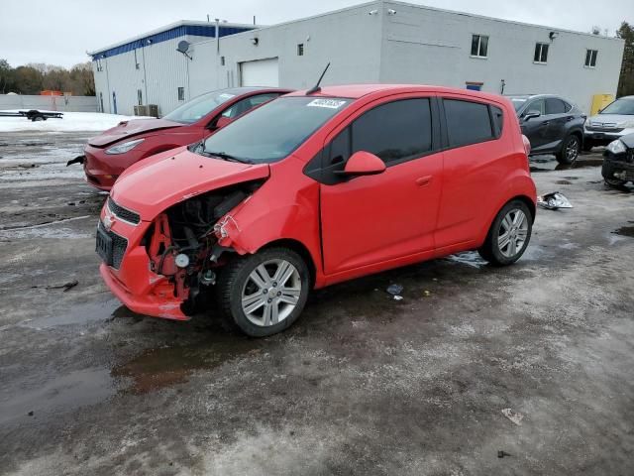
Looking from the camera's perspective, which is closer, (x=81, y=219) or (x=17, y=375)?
(x=17, y=375)

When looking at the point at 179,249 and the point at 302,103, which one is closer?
the point at 179,249

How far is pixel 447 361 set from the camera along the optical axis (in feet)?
11.2

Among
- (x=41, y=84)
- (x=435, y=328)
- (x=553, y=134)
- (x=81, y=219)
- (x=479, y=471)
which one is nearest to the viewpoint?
(x=479, y=471)

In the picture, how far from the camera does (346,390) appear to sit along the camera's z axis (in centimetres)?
306

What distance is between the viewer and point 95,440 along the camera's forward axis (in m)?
2.59

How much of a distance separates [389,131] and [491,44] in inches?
896

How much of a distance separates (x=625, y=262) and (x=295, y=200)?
13.7ft

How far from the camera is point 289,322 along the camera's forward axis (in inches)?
148

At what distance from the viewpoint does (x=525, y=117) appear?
1220cm

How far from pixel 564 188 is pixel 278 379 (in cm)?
872

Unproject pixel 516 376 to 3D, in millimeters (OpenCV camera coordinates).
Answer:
(1310, 907, 3254)

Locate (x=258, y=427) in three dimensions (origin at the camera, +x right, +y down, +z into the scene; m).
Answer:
(-0.32, 1.04, 2.71)

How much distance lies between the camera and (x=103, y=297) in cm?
433

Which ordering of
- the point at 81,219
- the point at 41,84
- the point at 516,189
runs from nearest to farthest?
the point at 516,189, the point at 81,219, the point at 41,84

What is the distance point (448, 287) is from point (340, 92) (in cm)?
208

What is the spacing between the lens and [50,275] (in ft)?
15.8

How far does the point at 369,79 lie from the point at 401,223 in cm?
1756

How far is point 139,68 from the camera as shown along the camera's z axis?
4031 cm

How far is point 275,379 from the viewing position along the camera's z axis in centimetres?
317

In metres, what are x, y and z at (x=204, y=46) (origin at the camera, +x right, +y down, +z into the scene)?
(-6.99, -11.91, 30.81)

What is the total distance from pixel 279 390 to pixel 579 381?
76.3 inches

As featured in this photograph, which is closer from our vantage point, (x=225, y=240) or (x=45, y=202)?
(x=225, y=240)
